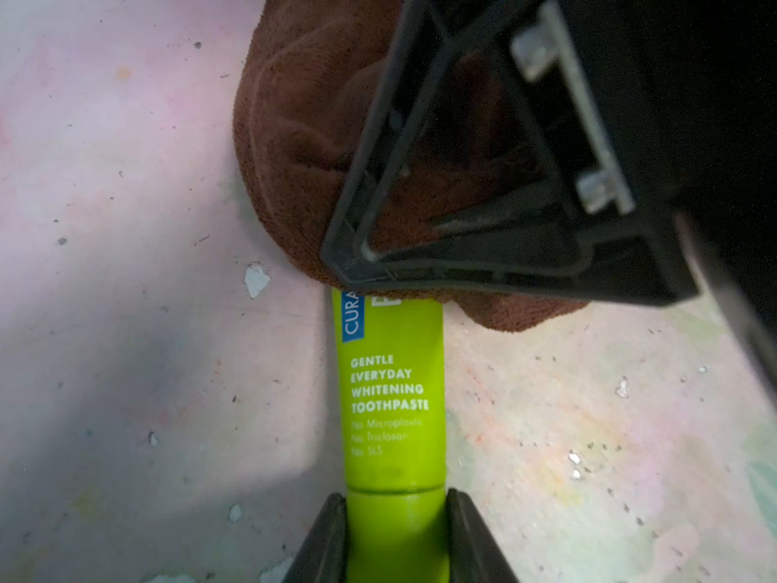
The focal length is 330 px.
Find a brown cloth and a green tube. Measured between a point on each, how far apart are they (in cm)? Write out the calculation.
Brown cloth: at (317, 53), depth ≈ 10.1 cm
Green tube: at (388, 333), depth ≈ 8.9 cm
Difference across the image ≈ 8.3 cm
Depth difference = 10.1 - 8.9 = 1.2 cm
Distance = √(difference across the image² + depth difference²) = √(8.3² + 1.2²) = 8.4 cm
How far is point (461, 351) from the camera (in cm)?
11.4
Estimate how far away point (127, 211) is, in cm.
12.4
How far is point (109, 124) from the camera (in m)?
0.132
